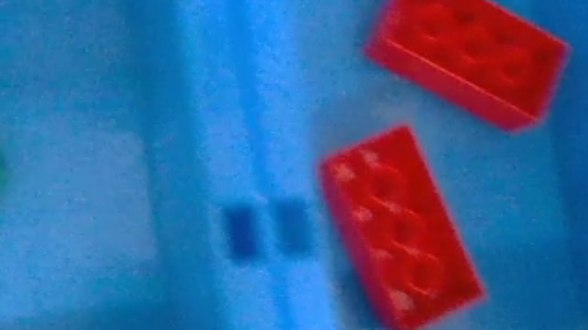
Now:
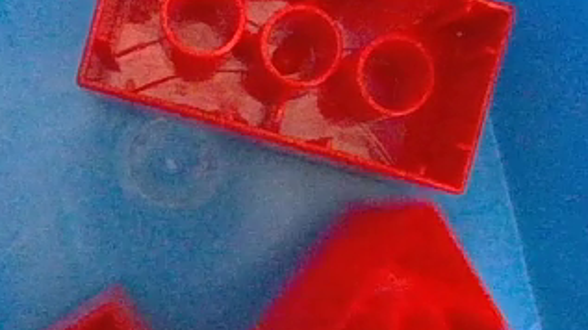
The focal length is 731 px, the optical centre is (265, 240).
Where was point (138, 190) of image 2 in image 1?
[404, 103]
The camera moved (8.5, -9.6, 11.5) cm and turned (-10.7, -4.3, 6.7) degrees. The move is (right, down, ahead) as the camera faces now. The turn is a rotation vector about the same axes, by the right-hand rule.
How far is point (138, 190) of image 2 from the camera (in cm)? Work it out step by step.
Same point in image 1: (404, 103)
Lens distortion: small
Corrected for the turn = (404, 103) rotated by (10.7, 4.3, -6.7) degrees = (445, -69)
Parallax in x = 445 - 138 = 307 px
Pixels from centre = 445 - 265 = 180 px
Depth = (focal length × move right - pixels from centre × move ahead) / parallax = (731 × 8.5 - 180 × 11.5) / 307 = (6213.5 - 2070) / 307 = 4143.5 / 307 = 13.5 cm
